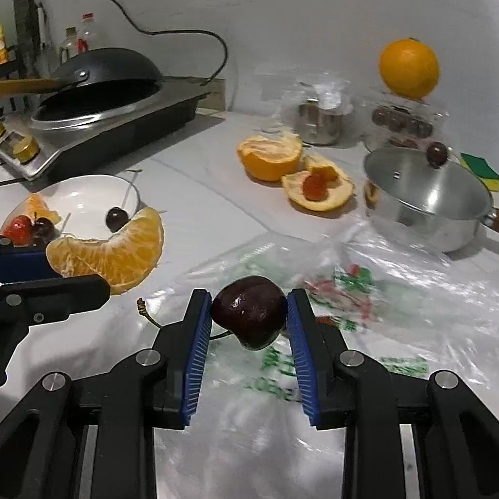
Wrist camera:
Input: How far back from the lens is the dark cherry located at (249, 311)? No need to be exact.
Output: Somewhere near 0.11 metres.
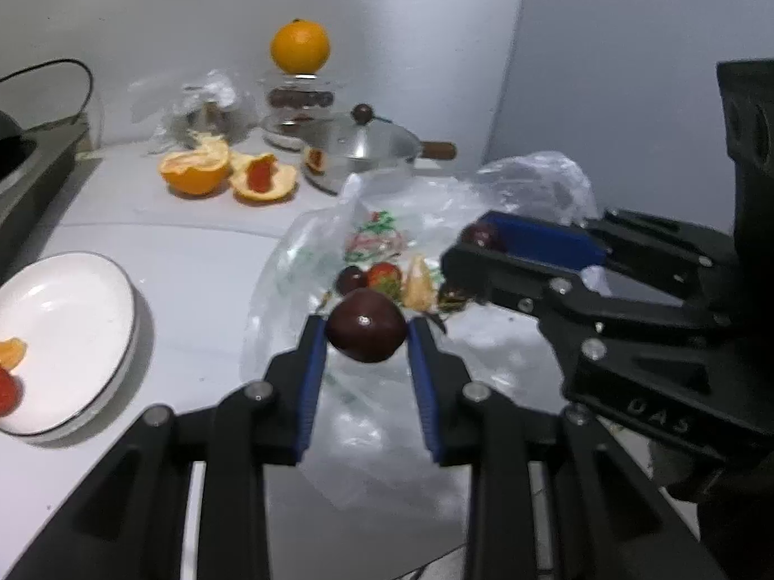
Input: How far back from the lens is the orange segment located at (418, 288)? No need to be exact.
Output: Somewhere near 0.28 metres.
